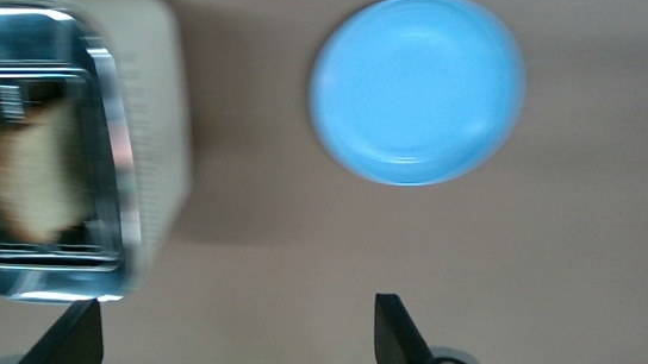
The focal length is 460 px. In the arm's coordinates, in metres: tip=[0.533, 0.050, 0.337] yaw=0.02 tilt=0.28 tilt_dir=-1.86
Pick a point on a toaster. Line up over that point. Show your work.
Toaster: at (152, 139)
Spot straight below the gripper: (288, 77)
Error right in the image: about -0.109 m
Error up in the image: about -0.025 m
Image right, in the arm's axes = (cos(yaw), sin(yaw)) = (cos(0.02), sin(0.02)) = (1.000, 0.020)
Image up, in the arm's axes = (-sin(yaw), cos(yaw)) = (-0.020, 1.000)
Move = error right * image right + error up * image up = -0.109 * (1.000, 0.020) + (-0.025) * (-0.020, 1.000) = (-0.108, -0.027) m
New position = tip + move = (0.533, 0.050) + (-0.108, -0.027) = (0.425, 0.023) m
Distance to move = sqrt((-0.108)^2 + (-0.027)^2) = 0.111 m
Lined up before moving (within 0.02 m)? 0.111 >= 0.02, so no
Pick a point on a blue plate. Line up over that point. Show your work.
Blue plate: at (417, 89)
Spot straight below the gripper: (288, 77)
Error right in the image: about 0.134 m
Error up in the image: about -0.013 m
Image right, in the arm's axes = (cos(yaw), sin(yaw)) = (cos(0.02), sin(0.02)) = (1.000, 0.020)
Image up, in the arm's axes = (-sin(yaw), cos(yaw)) = (-0.020, 1.000)
Move = error right * image right + error up * image up = 0.134 * (1.000, 0.020) + (-0.013) * (-0.020, 1.000) = (0.134, -0.010) m
New position = tip + move = (0.533, 0.050) + (0.134, -0.010) = (0.667, 0.040) m
Distance to move = sqrt(0.134^2 + (-0.010)^2) = 0.134 m
Lined up before moving (within 0.02 m)? 0.134 >= 0.02, so no
